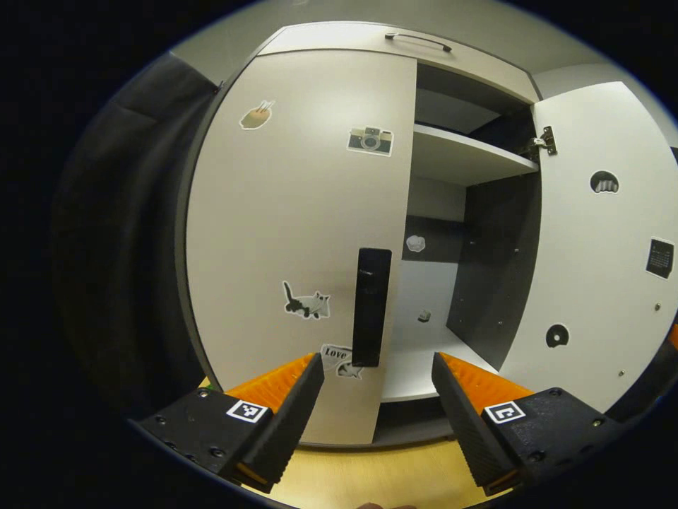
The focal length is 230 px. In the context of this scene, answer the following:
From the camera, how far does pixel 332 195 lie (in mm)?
221

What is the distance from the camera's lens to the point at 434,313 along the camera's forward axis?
0.57 metres

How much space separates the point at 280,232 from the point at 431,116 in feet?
1.57

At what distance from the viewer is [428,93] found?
30.6 cm

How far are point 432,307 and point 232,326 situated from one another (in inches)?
20.17

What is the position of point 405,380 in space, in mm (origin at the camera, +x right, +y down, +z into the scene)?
(113, 267, 345)

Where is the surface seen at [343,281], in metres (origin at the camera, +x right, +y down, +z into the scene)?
(0.004, 0.032, 0.236)

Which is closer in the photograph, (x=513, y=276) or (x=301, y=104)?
(x=301, y=104)

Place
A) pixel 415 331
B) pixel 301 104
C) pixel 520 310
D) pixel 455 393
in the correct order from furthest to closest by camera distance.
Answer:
pixel 415 331 > pixel 520 310 > pixel 301 104 > pixel 455 393

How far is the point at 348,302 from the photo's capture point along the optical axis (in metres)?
0.24

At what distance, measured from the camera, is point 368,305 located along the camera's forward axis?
21.0 cm

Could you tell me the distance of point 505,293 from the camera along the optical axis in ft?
1.12

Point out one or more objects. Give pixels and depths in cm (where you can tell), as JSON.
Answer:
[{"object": "wooden tabletop", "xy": [366, 480]}, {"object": "shoe cabinet", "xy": [295, 213], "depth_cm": 22.4}]

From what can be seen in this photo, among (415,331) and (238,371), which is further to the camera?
(415,331)

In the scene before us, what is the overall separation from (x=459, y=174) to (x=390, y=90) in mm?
282

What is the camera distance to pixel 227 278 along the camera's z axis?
236 mm

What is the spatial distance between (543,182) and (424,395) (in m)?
0.46

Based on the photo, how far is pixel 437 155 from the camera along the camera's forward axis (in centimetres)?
31.9
